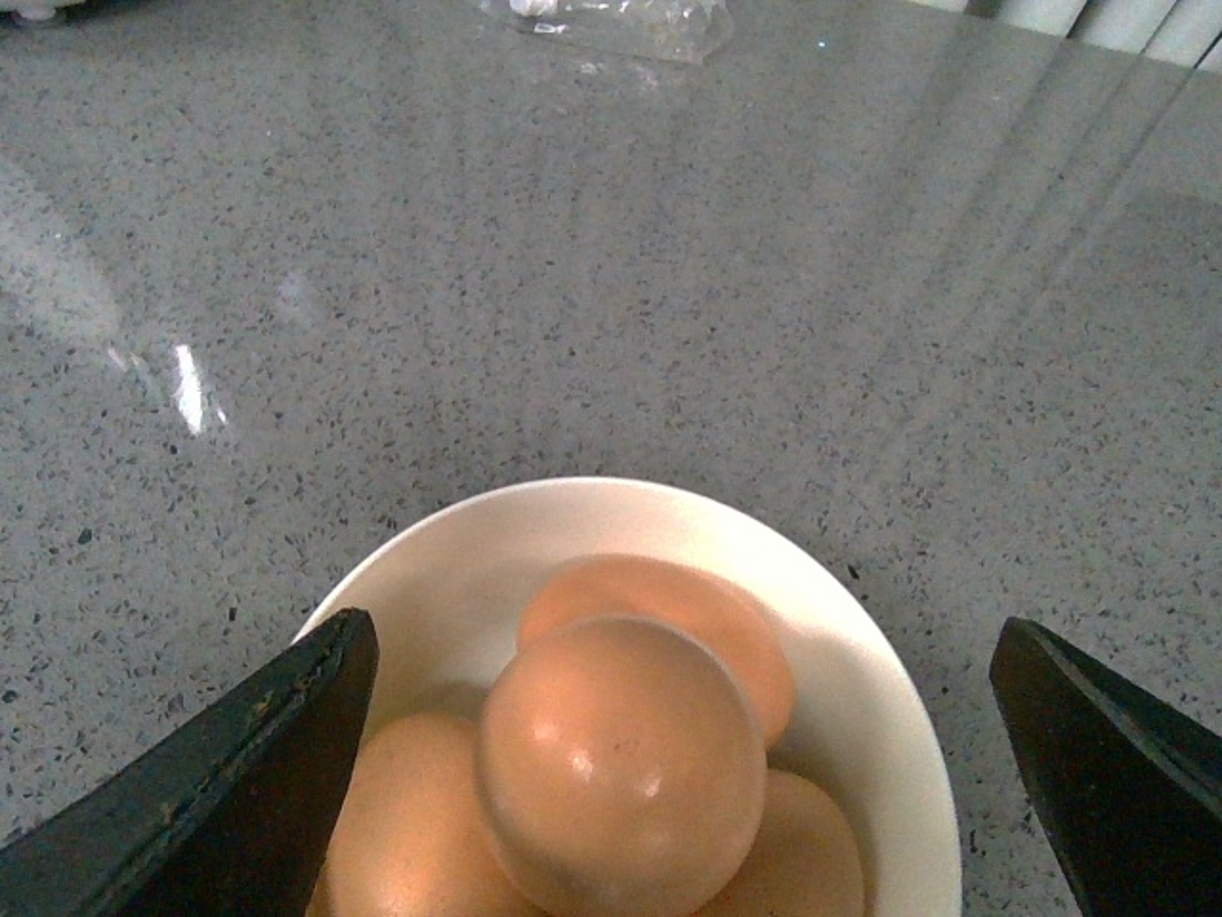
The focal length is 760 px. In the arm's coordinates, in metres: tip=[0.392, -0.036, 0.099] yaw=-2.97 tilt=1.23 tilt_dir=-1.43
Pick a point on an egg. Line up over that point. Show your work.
Egg: at (621, 765)
Spot straight below the gripper: (672, 638)
Error right in the image ≈ -0.007 m
Error up in the image ≈ -0.016 m
Image right, in the arm's axes = (cos(yaw), sin(yaw)) = (cos(-2.97), sin(-2.97)) = (-0.985, -0.171)
Image up, in the arm's axes = (-sin(yaw), cos(yaw)) = (0.171, -0.985)
Move = error right × image right + error up × image up = -0.007 × (-0.985, -0.171) + (-0.016) × (0.171, -0.985) = (0.004, 0.017) m
Goal = tip + move = (0.392, -0.036) + (0.004, 0.017) = (0.396, -0.019) m
Length of the move = √(0.004² + 0.017²) = 0.017 m
Lined up to begin with (within 0.02 m)? 0.017 < 0.02, so yes
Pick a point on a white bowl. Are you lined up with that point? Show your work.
White bowl: at (447, 587)
Spot straight below the gripper: (672, 638)
Error right in the image ≈ -0.037 m
Error up in the image ≈ 0.031 m
Image right, in the arm's axes = (cos(yaw), sin(yaw)) = (cos(-2.97), sin(-2.97)) = (-0.985, -0.171)
Image up, in the arm's axes = (-sin(yaw), cos(yaw)) = (0.171, -0.985)
Move = error right × image right + error up × image up = -0.037 × (-0.985, -0.171) + 0.031 × (0.171, -0.985) = (0.042, -0.024) m
Goal = tip + move = (0.392, -0.036) + (0.042, -0.024) = (0.434, -0.060) m
Length of the move = √(0.042² + (-0.024)²) = 0.048 m
Lined up (within 0.02 m)? 0.048 ≥ 0.02, so no
